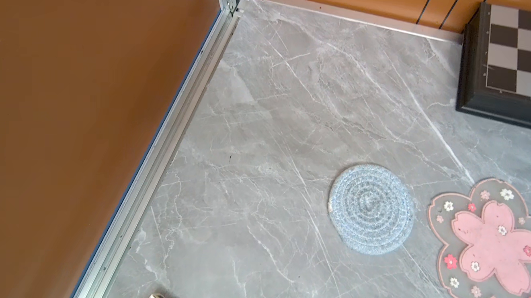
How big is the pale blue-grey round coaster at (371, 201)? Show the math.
Actual size ≈ 10.2 cm
Edge pixels: (335, 227), (407, 190)
Size in the image = √((407 - 335)² + (227 - 190)²) = 81 px
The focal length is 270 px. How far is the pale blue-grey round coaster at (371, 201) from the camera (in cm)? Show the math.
Distance = focal length · actual size / size in the image = 270 · 10.2 / 81 = 34.0 cm
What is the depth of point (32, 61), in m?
0.252
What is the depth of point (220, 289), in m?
0.323
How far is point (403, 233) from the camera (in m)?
0.326
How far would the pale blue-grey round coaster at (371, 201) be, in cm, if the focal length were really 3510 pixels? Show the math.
Distance = focal length · actual size / size in the image = 3510 · 10.2 / 81 = 442.0 cm
